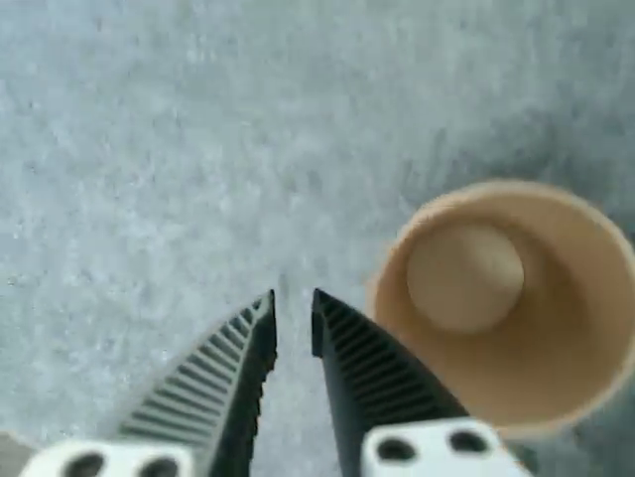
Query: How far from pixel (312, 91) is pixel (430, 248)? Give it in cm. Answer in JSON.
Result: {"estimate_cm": 8.8}
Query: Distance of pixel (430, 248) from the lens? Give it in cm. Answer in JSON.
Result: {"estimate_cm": 20.1}
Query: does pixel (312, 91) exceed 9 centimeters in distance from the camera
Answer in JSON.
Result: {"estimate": true}
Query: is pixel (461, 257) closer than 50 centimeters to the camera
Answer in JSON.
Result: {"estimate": true}
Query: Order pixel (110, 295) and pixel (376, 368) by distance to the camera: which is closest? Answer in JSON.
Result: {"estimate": "pixel (376, 368)"}
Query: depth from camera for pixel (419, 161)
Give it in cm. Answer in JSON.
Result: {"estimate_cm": 20.5}
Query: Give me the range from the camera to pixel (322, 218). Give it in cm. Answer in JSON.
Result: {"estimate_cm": 21.0}
